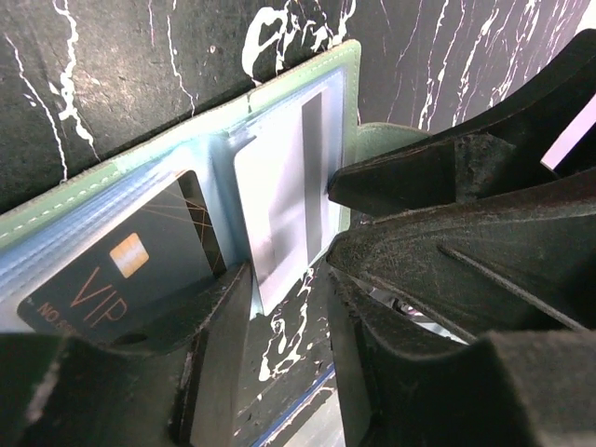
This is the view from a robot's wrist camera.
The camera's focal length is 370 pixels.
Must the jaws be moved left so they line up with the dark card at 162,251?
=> yep
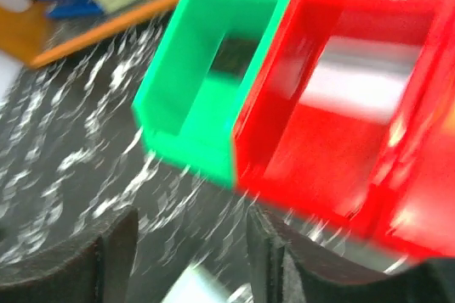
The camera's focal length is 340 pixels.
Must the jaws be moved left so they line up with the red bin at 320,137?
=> nope
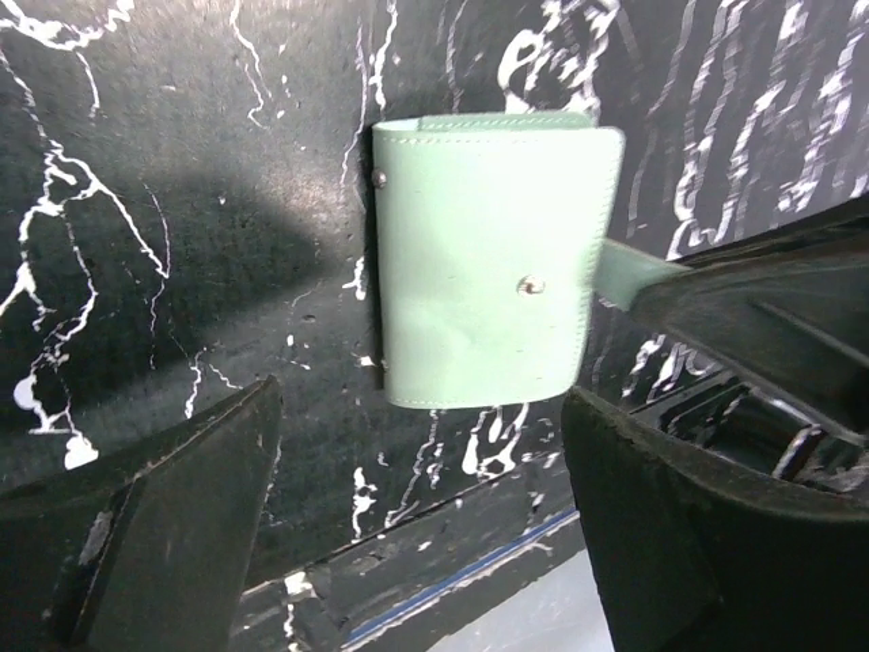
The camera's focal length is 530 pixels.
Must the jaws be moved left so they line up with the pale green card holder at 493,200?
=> nope
